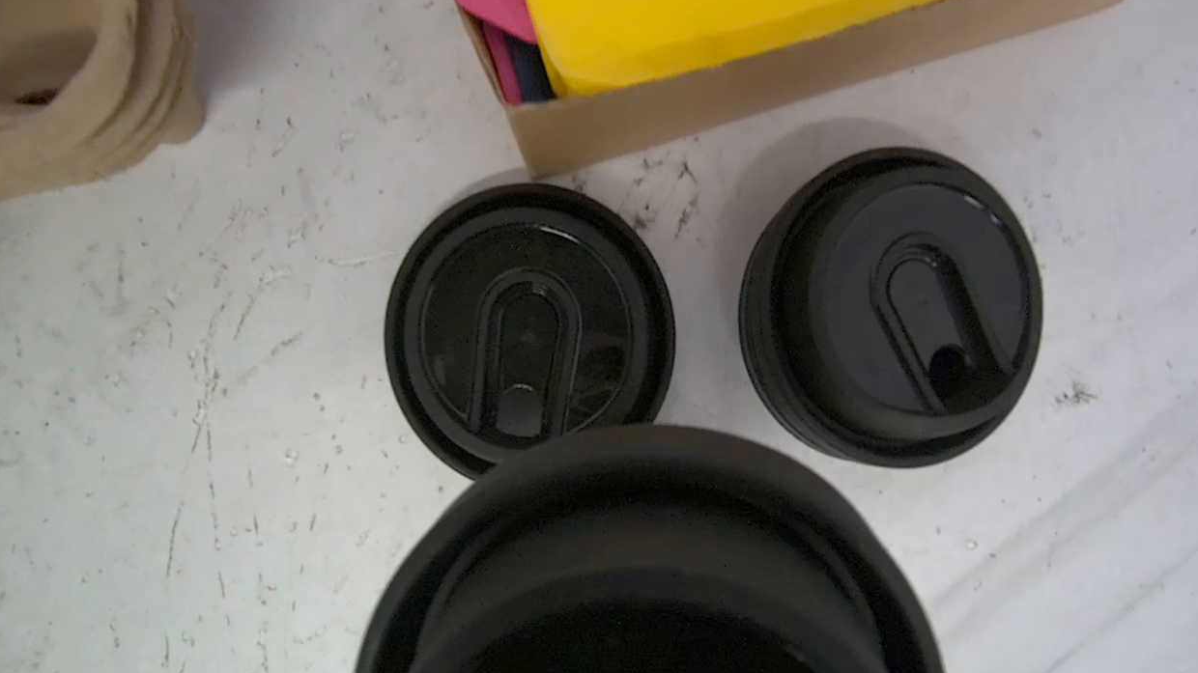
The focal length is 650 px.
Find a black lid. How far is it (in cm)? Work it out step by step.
Pixel: (529, 317)
Edges: (388, 362), (660, 275)
Size in pixels = sqrt((660 - 388)^2 + (362 - 275)^2) = 286 px
Physical size: about 8.6 cm
Depth = focal length * physical size / size in pixels = 650 * 8.6 / 286 = 19.5 cm
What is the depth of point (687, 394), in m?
0.213
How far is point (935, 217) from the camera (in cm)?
18.2
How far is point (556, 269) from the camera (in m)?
0.194
